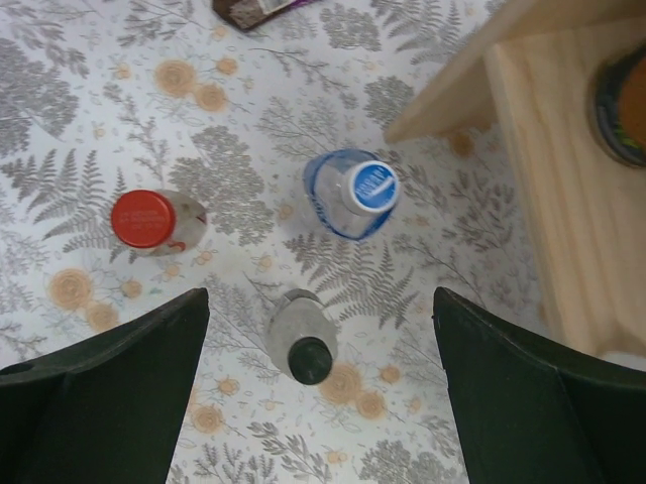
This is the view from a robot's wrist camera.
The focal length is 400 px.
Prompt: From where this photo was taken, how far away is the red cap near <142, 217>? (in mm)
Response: 259 millimetres

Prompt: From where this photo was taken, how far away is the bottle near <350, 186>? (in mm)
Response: 223 millimetres

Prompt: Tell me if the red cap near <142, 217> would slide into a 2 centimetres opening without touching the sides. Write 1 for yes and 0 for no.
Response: 0

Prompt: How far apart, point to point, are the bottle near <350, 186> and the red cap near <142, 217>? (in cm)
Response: 14.0 centimetres

